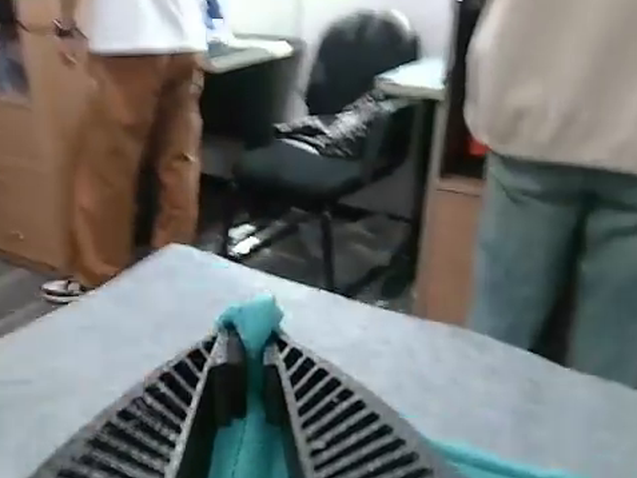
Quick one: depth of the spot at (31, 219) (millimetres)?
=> 2024 mm.
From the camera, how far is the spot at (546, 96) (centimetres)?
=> 79.8 cm.
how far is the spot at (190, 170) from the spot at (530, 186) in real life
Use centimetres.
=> 121.1 cm.
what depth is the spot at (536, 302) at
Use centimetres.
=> 101.6 cm.
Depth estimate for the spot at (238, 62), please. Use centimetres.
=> 207.0 cm.
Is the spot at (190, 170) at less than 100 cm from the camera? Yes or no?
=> No.
